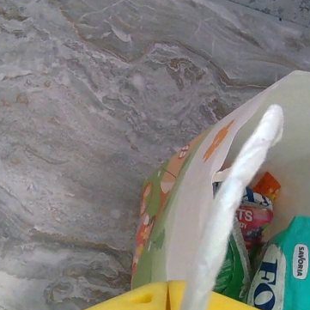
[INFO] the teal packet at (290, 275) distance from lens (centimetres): 23
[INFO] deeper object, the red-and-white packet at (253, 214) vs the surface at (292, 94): red-and-white packet at (253, 214)
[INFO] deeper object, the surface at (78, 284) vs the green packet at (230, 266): surface at (78, 284)
